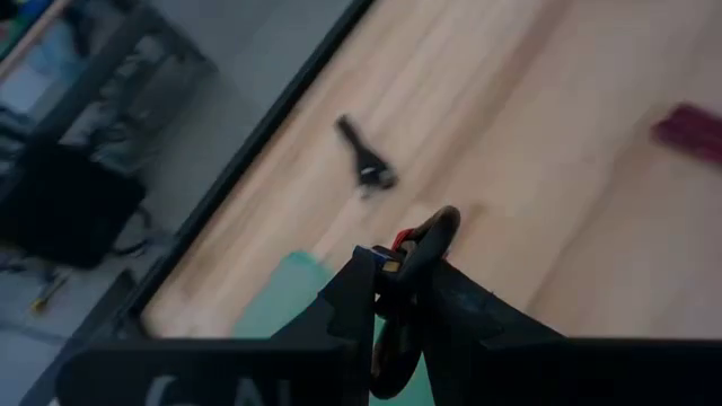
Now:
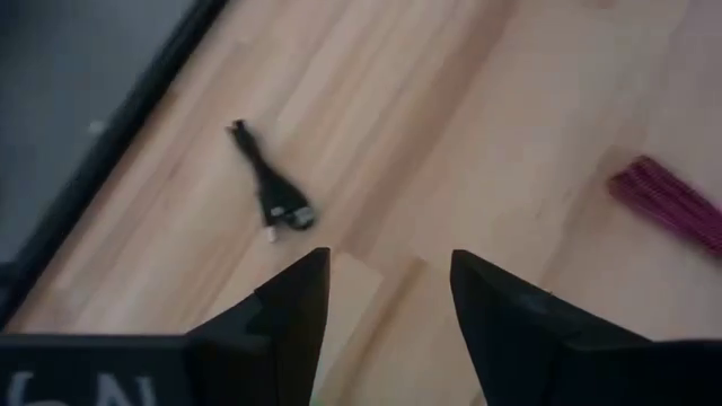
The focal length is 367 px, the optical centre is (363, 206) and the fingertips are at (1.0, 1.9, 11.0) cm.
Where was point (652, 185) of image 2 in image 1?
[692, 126]
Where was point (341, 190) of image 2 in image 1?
[417, 159]
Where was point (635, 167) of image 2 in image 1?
[675, 114]
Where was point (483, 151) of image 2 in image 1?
[538, 119]
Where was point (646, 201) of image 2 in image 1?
[688, 139]
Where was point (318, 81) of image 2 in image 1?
[403, 86]
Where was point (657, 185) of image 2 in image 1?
[696, 125]
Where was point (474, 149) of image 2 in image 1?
[530, 118]
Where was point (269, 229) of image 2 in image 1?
[361, 189]
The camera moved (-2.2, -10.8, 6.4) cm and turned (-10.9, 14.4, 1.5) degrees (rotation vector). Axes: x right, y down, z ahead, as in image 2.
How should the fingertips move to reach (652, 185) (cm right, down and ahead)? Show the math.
Match in image 1: (692, 126)
Lens distortion: small
Corrected for the turn = (692, 126) rotated by (10.9, -14.4, -1.5) degrees = (564, 62)
Parallax in y = 62 - 185 = -123 px
Pixels from centre = 62 - 206 = -144 px
Depth = (focal length * move down - pixels from centre * move ahead) / parallax = (367 * (-10.8) - (-144) * 6.4) / (-123) = (-3963.6 - (-921.6)) / (-123) = -3042 / (-123) = 24.7 cm
Right of the camera ~ 19.7 cm
Down from the camera ~ -1.5 cm
Offset = (right, down, depth) - fingertips = (19.7, -1.5, 24.7) - (1.0, 1.9, 11.0) = (18.7, -3.4, 13.7) cm
Is that point where the fingertips would close? no
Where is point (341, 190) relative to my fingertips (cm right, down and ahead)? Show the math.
Match in image 1: (417, 159)
Lens distortion: small
Corrected for the turn = (417, 159) rotated by (10.9, -14.4, -1.5) degrees = (322, 85)
Parallax in y = 85 - 190 = -105 px
Pixels from centre = 85 - 206 = -121 px
Depth = (focal length * move down - pixels from centre * move ahead) / parallax = (367 * (-10.8) - (-121) * 6.4) / (-105) = (-3963.6 - (-774.4)) / (-105) = -3189.2 / (-105) = 30.4 cm
Right of the camera = (x - centre x) * depth / focal length = (341 - 363) * 30.4 / 367 = -1.8 cm
Down from the camera = (y - centre y) * depth / focal length = (190 - 206) * 30.4 / 367 = -1.3 cm
Offset = (right, down, depth) - fingertips = (-1.8, -1.3, 30.4) - (1.0, 1.9, 11.0) = (-2.8, -3.2, 19.4) cm
Is that point where the fingertips would close? no
